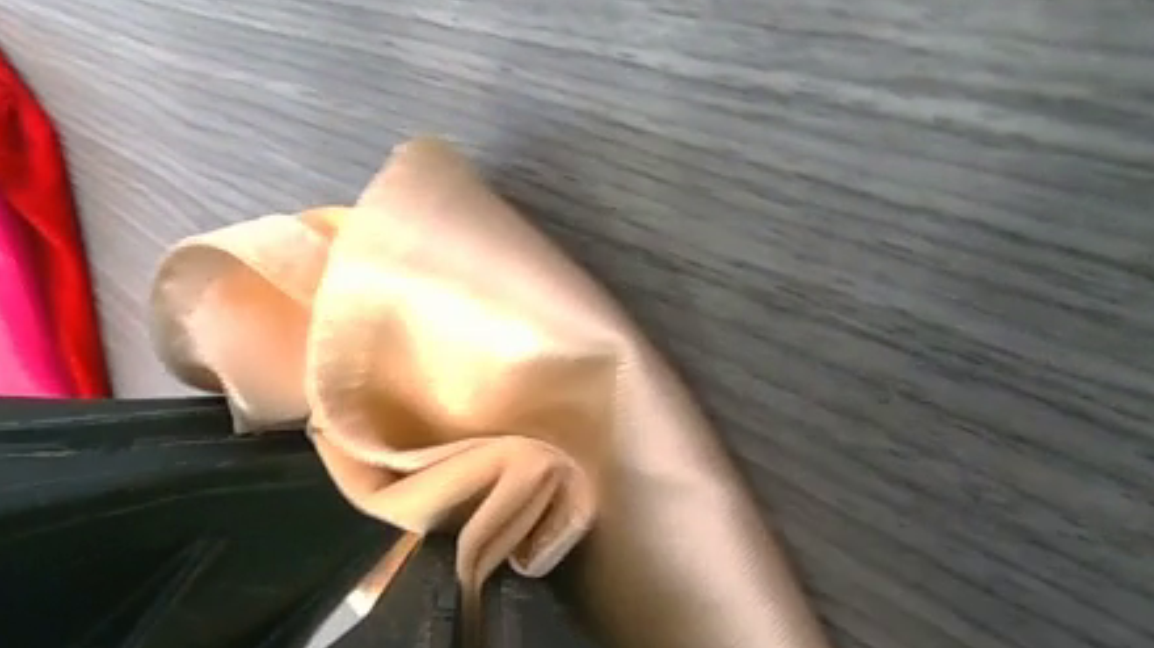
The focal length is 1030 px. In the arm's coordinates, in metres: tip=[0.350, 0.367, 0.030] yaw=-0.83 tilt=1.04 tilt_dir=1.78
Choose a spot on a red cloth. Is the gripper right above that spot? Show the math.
Red cloth: at (27, 166)
Going straight down, the gripper lands at: (543, 545)
Offset right in the picture ~ -0.252 m
Offset up in the picture ~ 0.023 m
Picture right, in the arm's axes = (cos(yaw), sin(yaw)) = (cos(-0.83), sin(-0.83)) = (0.675, -0.738)
Picture up, in the arm's axes = (-sin(yaw), cos(yaw)) = (0.738, 0.675)
Move = offset right * picture right + offset up * picture up = -0.252 * (0.675, -0.738) + 0.023 * (0.738, 0.675) = (-0.153, 0.202) m
New position = tip + move = (0.350, 0.367) + (-0.153, 0.202) = (0.197, 0.569) m
Distance to move = sqrt((-0.153)**2 + 0.202**2) = 0.253 m
Lined up (within 0.02 m)? 0.253 >= 0.02, so no
